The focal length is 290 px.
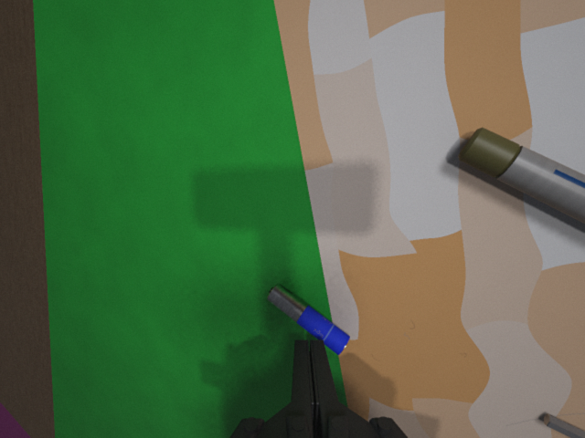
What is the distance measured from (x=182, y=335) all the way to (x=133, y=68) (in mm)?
172

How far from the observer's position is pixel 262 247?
157 millimetres

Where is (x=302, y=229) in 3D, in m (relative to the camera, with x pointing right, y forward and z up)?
(0.005, 0.143, -0.005)

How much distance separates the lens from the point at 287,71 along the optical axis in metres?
0.127

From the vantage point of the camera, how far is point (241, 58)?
0.445ft

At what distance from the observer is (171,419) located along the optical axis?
0.788ft

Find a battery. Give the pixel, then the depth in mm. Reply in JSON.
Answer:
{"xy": [308, 318], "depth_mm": 142}

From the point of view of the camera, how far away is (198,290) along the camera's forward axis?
0.187 meters

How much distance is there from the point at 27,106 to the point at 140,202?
239.2 centimetres

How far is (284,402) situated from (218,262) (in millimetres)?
94

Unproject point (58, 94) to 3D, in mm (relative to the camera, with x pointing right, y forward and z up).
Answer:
(-160, 202, 86)

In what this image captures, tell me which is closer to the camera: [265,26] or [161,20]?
[265,26]

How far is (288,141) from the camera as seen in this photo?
135mm

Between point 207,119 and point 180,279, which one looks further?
point 180,279

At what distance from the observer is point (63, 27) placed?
0.184 metres

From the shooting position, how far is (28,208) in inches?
85.68

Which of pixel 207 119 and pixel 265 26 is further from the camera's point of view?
pixel 207 119

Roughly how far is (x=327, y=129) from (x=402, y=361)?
0.111 meters
